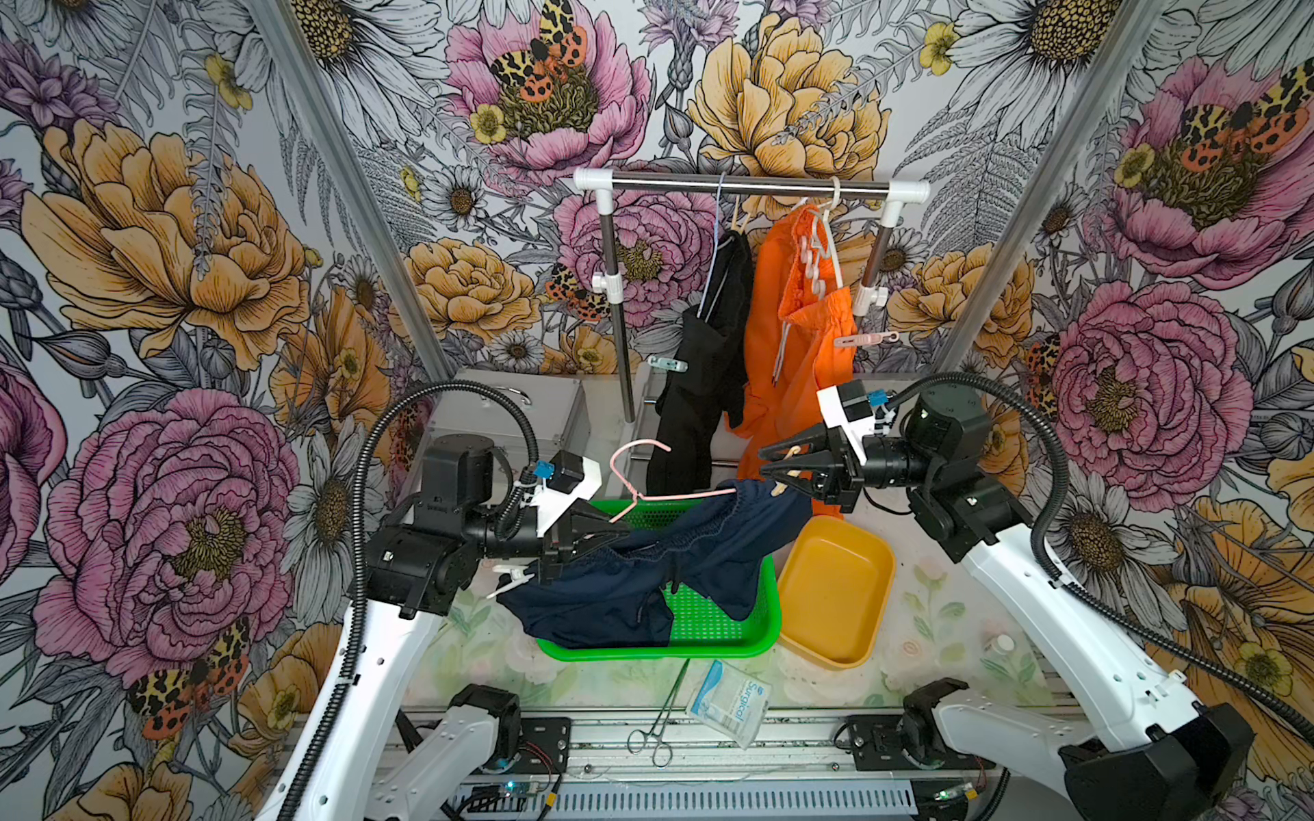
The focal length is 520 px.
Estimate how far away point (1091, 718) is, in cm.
43.0
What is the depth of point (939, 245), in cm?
102.1
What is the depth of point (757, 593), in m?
0.855
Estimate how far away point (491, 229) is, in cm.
98.7
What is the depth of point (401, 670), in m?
0.427
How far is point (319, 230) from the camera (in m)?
0.846
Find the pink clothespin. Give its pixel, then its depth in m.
(842, 341), 0.674 m
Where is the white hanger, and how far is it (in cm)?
(832, 246), 70.5 cm
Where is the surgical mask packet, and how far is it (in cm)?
(731, 702), 78.9 cm
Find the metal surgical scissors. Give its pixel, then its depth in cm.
(662, 754), 75.1 cm
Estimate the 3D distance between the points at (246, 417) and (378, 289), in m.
0.403
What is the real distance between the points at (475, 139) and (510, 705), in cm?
86.9
